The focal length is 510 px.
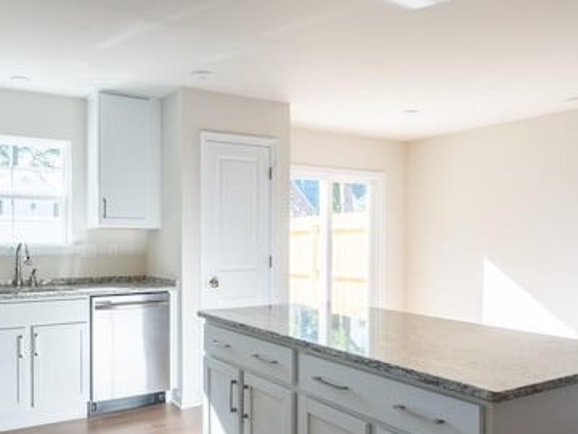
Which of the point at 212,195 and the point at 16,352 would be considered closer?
the point at 16,352

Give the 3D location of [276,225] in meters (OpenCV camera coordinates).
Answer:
(-0.12, 0.08, 4.54)

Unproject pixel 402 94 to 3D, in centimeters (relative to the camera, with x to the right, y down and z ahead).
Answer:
(90, -100, 451)

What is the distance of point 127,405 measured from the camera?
378cm

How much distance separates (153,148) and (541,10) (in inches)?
110

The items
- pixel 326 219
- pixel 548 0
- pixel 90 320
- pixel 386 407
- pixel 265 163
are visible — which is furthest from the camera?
pixel 326 219

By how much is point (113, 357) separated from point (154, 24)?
7.73ft

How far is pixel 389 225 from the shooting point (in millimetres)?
6496

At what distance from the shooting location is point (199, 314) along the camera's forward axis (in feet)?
8.48

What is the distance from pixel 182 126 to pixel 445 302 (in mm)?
3798

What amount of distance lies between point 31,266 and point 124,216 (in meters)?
0.88

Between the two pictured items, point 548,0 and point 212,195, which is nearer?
point 548,0

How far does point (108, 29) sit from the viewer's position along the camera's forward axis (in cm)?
288

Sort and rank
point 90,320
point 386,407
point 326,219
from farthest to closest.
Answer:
1. point 326,219
2. point 90,320
3. point 386,407

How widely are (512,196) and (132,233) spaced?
3818mm

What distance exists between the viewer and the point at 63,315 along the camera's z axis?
3475 millimetres

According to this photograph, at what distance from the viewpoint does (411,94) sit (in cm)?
452

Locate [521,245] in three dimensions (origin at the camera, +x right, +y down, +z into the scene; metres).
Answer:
(2.26, 0.30, 5.54)

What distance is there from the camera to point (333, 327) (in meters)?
2.27

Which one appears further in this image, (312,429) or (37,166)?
(37,166)

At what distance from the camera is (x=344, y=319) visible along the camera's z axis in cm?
248

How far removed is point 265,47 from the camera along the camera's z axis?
3.30 m

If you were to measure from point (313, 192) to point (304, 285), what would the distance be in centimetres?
108
